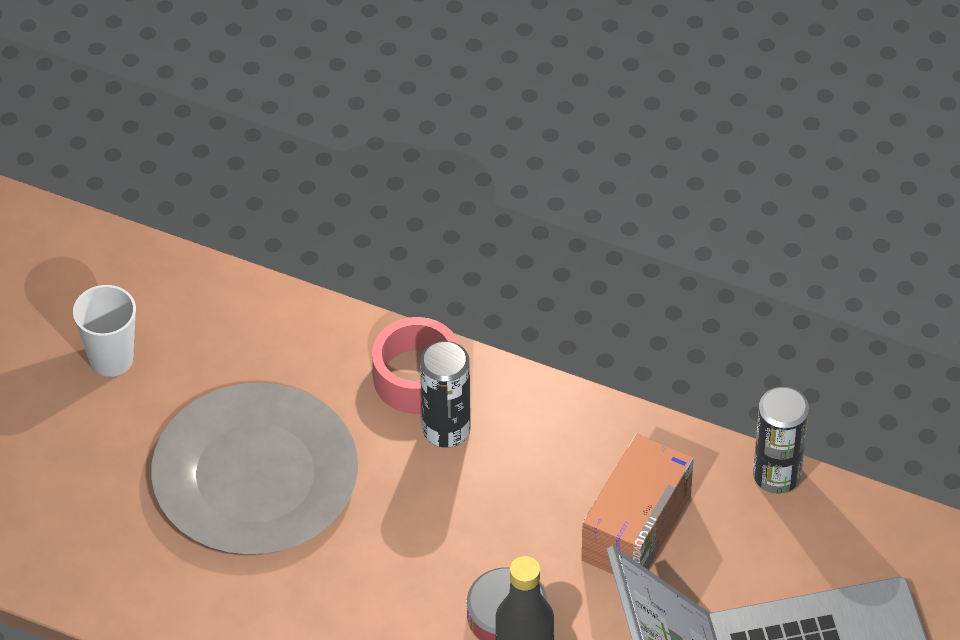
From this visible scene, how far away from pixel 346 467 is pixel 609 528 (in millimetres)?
313

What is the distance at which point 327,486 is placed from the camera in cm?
415.5

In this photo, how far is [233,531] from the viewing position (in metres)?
4.122

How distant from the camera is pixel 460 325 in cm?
540.7

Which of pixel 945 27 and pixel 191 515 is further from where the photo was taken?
pixel 945 27

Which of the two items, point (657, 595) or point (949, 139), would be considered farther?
point (949, 139)

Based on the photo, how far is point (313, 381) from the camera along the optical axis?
425.0 centimetres

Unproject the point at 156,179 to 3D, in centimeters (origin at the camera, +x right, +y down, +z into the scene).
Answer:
(-47.0, -20.4, 556.6)

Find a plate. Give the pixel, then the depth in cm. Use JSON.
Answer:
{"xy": [254, 468], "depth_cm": 417.7}

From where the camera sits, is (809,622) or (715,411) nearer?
(809,622)

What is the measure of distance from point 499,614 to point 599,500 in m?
0.227

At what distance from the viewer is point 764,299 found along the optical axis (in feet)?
17.816

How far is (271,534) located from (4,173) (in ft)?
5.225

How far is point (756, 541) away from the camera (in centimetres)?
412.2

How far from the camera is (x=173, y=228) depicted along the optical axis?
551.2 cm

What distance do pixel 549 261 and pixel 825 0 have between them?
64.5cm

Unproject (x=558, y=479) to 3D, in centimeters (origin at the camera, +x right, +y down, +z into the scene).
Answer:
(8.5, 17.4, 417.1)

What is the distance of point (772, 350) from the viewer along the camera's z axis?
537.8 centimetres
